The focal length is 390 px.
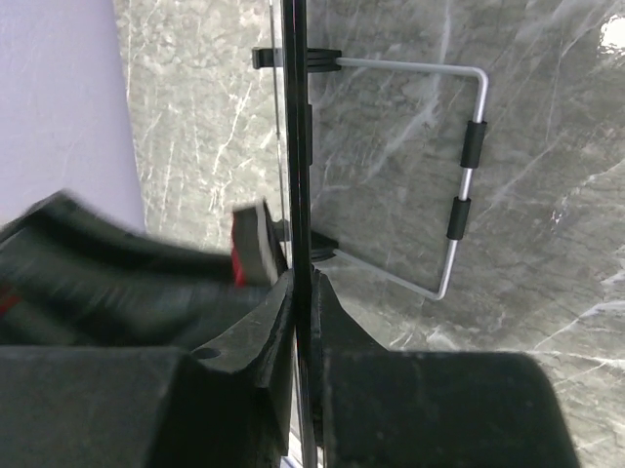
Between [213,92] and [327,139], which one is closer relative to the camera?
[327,139]

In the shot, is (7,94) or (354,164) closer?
(354,164)

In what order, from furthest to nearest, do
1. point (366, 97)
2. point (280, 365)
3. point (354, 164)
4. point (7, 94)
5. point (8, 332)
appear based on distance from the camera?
point (7, 94), point (354, 164), point (366, 97), point (8, 332), point (280, 365)

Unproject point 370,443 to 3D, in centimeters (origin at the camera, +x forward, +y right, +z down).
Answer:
(2.9, 0.4, 1.6)

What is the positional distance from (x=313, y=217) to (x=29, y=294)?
22.5 centimetres

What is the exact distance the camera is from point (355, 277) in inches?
12.95

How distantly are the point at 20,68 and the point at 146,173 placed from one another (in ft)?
0.627

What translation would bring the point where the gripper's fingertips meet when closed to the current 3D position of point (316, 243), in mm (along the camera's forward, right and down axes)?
(189, 2, -8)

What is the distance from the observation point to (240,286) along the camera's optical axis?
0.187 metres

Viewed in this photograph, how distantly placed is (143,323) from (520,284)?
20.9 centimetres

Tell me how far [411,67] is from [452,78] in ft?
0.092

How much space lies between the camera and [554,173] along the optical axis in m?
0.198

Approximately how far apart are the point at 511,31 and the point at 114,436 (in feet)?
0.753

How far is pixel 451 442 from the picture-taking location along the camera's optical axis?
0.095 ft

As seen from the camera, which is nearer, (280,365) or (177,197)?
(280,365)

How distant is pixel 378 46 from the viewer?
0.805ft

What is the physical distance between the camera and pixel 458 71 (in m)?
0.215

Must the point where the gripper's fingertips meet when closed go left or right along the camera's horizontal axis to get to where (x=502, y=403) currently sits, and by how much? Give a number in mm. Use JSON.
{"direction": "right", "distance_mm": 20}

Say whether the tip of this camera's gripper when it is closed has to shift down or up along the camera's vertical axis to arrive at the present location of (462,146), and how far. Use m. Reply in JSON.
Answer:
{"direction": "up", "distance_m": 0.069}

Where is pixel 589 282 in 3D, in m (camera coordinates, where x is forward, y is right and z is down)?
(0.202, 0.143, 0.027)

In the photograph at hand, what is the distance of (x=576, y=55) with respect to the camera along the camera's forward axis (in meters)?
0.176

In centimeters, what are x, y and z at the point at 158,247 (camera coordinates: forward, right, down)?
(19.7, -8.3, 0.8)

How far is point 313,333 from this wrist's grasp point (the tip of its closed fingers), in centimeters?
6.3

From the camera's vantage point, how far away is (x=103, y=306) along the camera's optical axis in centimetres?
16.2

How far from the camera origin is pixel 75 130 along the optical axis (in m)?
0.544

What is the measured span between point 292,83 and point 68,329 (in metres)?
0.137

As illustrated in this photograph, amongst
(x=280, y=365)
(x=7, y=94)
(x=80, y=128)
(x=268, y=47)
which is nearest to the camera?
(x=280, y=365)
